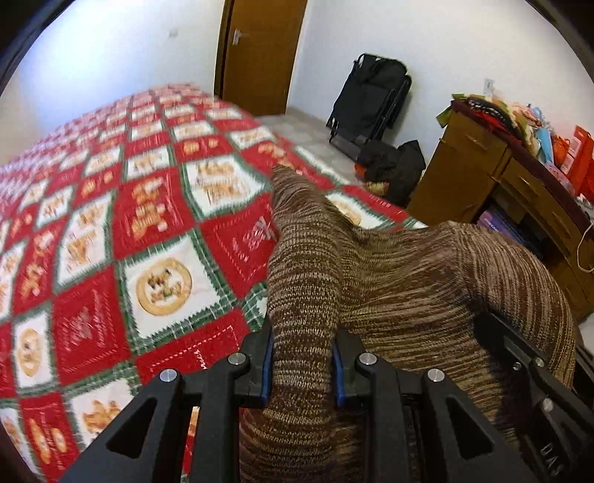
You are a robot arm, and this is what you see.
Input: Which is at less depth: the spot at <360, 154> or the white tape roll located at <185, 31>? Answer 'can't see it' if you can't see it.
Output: can't see it
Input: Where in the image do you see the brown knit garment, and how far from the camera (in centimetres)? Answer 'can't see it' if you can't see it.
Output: <390, 282>, 11.4 centimeters
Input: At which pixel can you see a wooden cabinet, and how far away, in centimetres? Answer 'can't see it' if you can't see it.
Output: <479, 175>, 67.1 centimeters
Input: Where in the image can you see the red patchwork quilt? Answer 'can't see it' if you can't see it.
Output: <111, 238>
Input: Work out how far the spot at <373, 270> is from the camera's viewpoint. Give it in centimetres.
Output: 12.1 centimeters.
